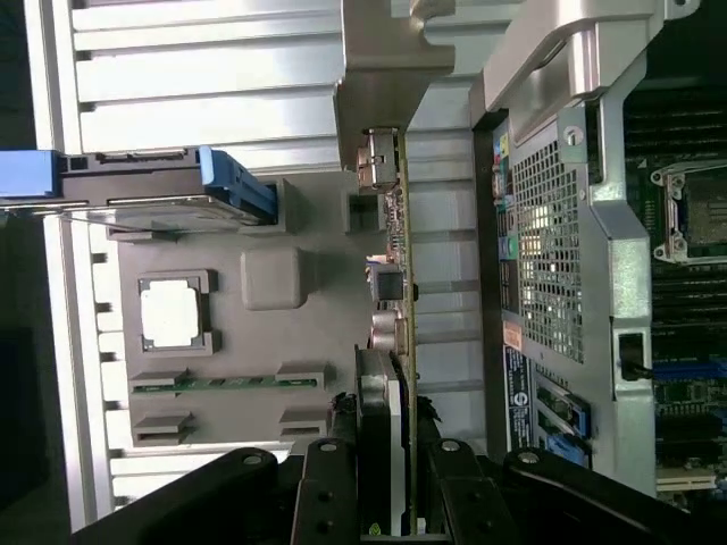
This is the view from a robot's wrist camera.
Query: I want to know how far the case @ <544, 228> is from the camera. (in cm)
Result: It's 24.9 centimetres away.
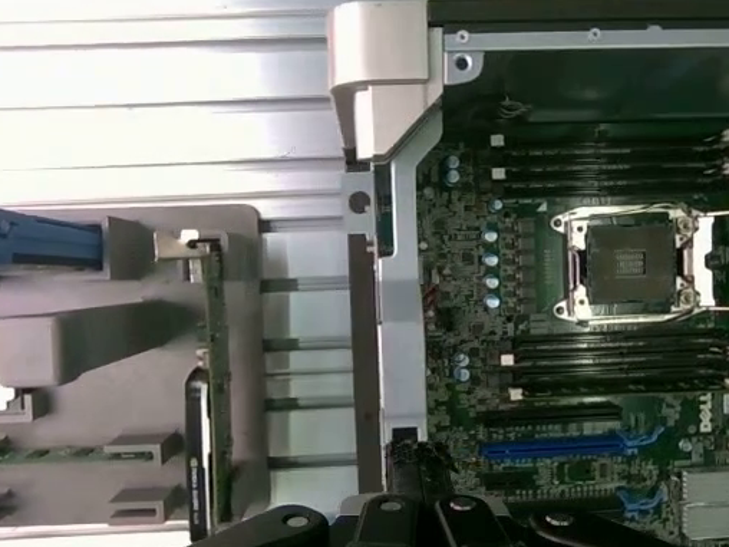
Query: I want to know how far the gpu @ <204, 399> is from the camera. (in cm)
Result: It's 29.8 centimetres away.
